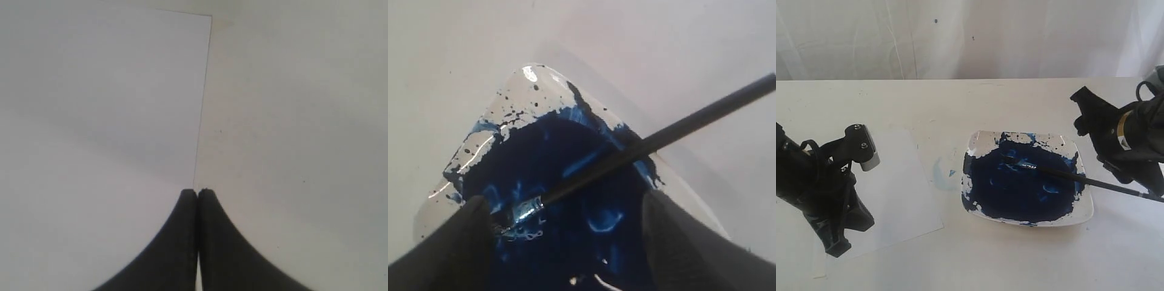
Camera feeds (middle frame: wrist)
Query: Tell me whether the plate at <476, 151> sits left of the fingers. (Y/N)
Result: Y.
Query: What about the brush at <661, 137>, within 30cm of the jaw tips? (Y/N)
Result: Y.
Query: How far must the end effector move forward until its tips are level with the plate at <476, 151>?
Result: 20.4cm more.
